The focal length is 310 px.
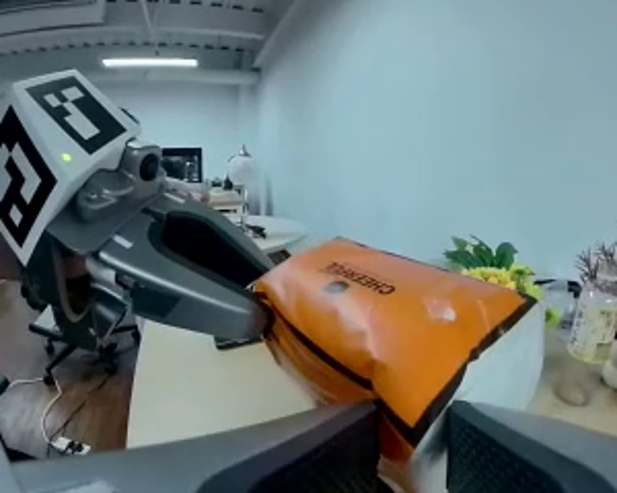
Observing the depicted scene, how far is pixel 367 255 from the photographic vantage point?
148mm

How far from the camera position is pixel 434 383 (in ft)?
0.310

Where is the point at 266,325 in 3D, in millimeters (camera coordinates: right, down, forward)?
(-24, 44, 177)

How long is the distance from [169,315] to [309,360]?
0.087m

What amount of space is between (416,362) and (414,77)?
149.5 centimetres

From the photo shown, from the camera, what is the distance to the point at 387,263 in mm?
138

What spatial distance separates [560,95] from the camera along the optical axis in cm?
62.6

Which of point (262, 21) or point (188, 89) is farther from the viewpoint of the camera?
point (188, 89)

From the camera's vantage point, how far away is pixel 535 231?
0.765 m

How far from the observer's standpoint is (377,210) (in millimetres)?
1714

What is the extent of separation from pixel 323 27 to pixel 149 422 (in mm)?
2711

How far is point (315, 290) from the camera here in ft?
0.466

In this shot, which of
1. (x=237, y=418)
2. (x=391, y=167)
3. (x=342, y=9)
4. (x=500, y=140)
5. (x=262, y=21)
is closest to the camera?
(x=237, y=418)

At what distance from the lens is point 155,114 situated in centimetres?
491.4

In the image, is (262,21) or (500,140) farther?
(262,21)

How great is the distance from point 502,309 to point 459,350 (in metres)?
0.027

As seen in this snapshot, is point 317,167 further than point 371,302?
Yes

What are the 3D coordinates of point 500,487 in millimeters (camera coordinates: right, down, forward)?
(48, 69, 61)

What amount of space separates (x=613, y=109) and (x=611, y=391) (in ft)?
2.254

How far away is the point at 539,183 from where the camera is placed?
736 millimetres

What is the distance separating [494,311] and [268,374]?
46.4 cm

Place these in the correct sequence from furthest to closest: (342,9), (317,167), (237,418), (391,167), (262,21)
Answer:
1. (262,21)
2. (317,167)
3. (342,9)
4. (391,167)
5. (237,418)

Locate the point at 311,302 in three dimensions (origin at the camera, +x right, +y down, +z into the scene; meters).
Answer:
(0.001, 0.025, 0.139)
